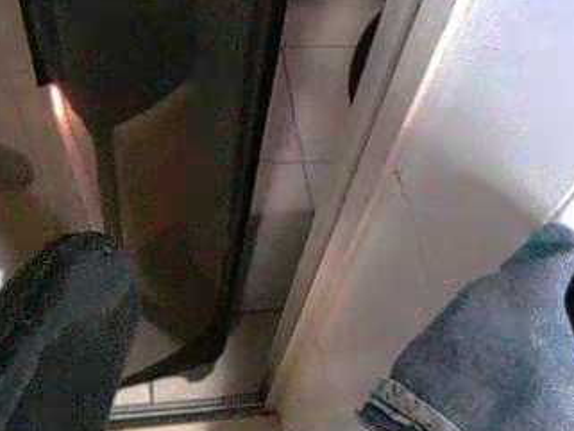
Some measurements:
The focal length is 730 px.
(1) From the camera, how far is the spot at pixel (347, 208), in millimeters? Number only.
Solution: 493
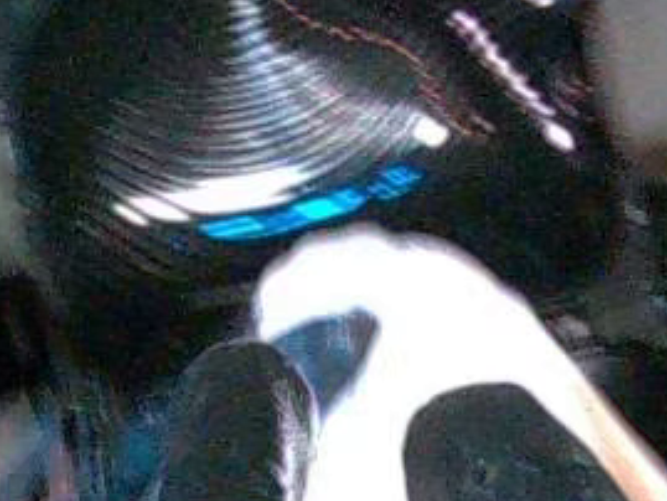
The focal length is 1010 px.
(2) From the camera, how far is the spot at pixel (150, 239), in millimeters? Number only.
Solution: 803
